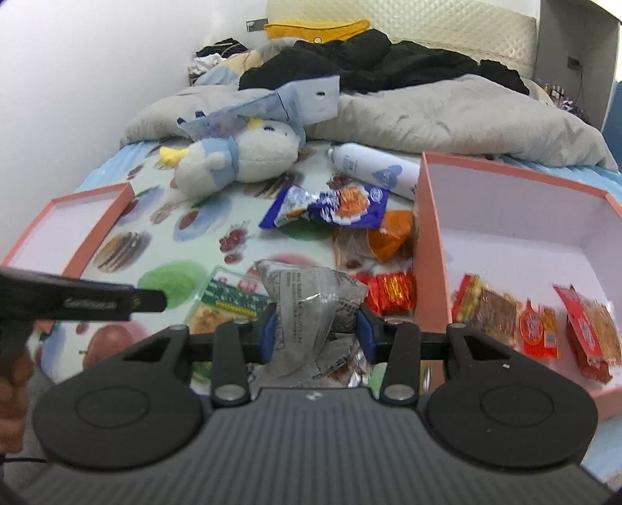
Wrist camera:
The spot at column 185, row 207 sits 47.3 cm from the camera.
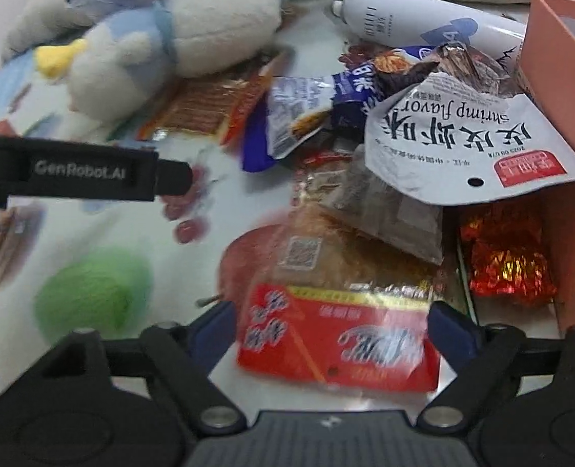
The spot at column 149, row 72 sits 30.4 cm from the camera.
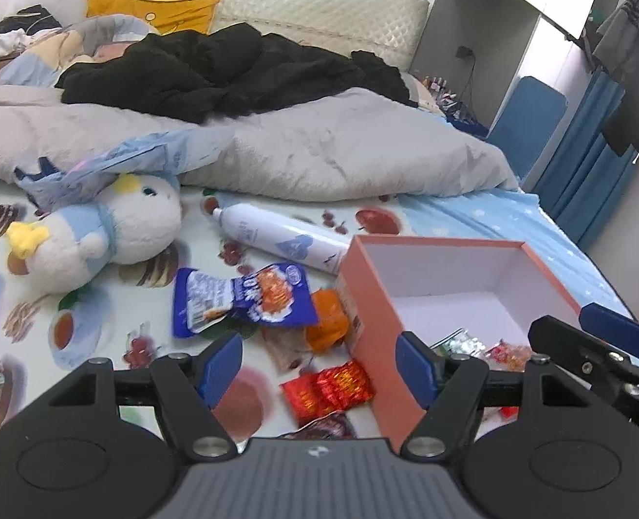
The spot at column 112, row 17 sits 96.5 cm from the camera.
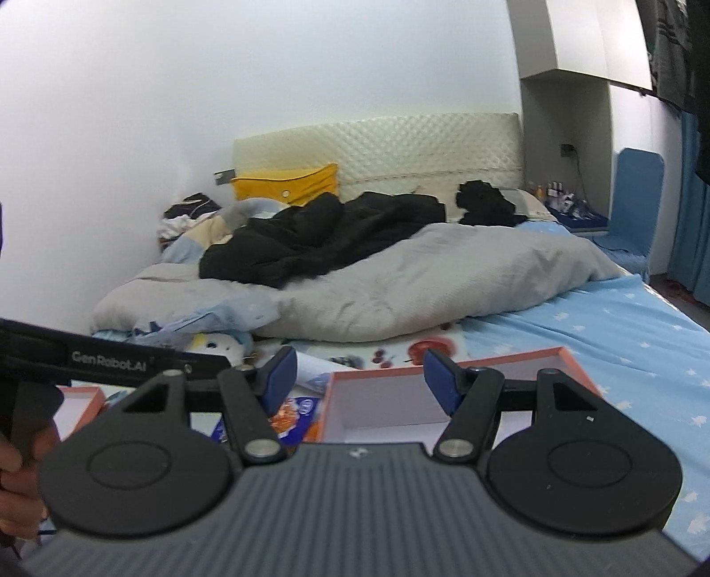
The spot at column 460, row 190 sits 155.7 cm from the camera.
